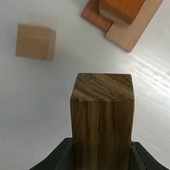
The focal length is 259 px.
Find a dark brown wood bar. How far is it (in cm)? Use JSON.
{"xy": [102, 129], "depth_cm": 12.4}
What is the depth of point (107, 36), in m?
0.25
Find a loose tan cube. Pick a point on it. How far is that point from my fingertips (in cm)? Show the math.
Where the fingertips would meet: at (100, 147), depth ≈ 14.9 cm
Loose tan cube: at (35, 41), depth ≈ 23.3 cm
Forward = object depth − fingertip depth = 23.3 − 14.9 = 8.4 cm
Right of the fingertips ≈ -6.0 cm
Down from the fingertips ≈ -8.4 cm
Straight-line distance = √(forward² + right² + down²) = √(8.4² + (-6.0)² + (-8.4)²) = 13.3 cm
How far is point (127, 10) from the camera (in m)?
0.19
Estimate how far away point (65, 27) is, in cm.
25.9
